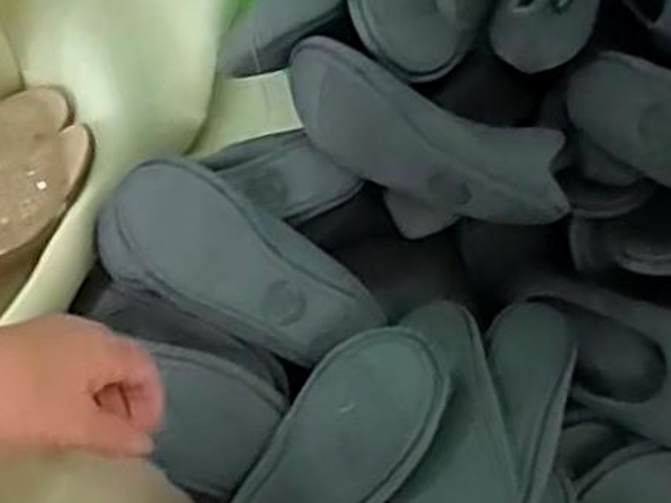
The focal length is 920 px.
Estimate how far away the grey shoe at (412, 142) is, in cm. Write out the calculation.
Edge pixels: (291, 87), (567, 199)
True span across the line of sight ~ 23.3 cm
Span in pixels = sqrt((567 - 291)**2 + (199 - 87)**2) = 298 px
Distance from the camera = focal length * true span / span in pixels = 920 * 23.3 / 298 = 71.9 cm
